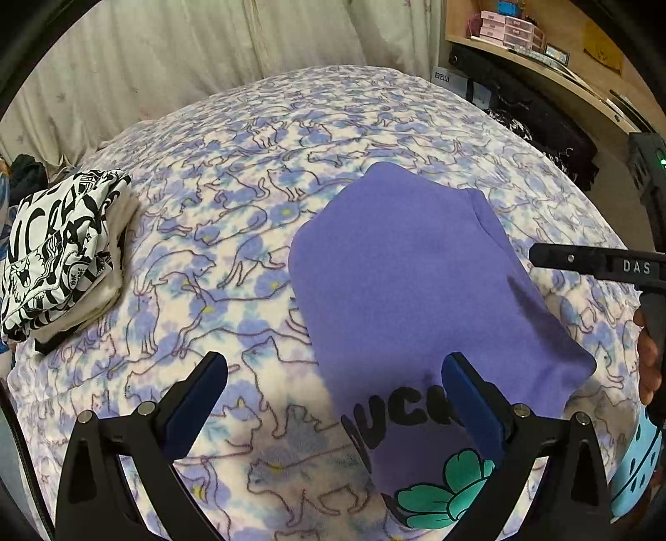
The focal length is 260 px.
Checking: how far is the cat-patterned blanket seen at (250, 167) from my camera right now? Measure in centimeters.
Approx. 41.5cm
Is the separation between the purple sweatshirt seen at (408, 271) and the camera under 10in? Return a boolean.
True
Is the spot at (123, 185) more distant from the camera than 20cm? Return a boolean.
True
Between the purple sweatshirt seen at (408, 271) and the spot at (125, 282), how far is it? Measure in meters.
Approx. 0.402m
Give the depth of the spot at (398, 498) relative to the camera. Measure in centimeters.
Approx. 11.4cm
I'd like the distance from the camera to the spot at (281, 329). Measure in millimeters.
Approx. 260mm
